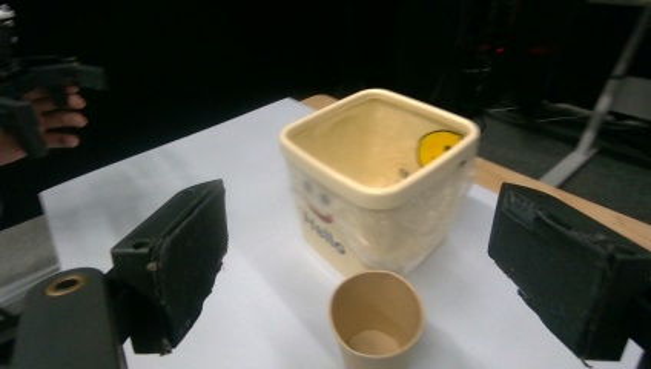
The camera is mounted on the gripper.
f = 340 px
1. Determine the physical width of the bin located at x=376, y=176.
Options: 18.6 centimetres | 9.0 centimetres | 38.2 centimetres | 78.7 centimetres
18.6 centimetres
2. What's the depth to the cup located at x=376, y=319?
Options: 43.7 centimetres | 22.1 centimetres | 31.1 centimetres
31.1 centimetres
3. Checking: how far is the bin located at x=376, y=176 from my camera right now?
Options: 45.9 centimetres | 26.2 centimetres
45.9 centimetres
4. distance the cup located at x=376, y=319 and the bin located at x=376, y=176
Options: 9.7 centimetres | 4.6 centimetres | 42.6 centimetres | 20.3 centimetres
20.3 centimetres
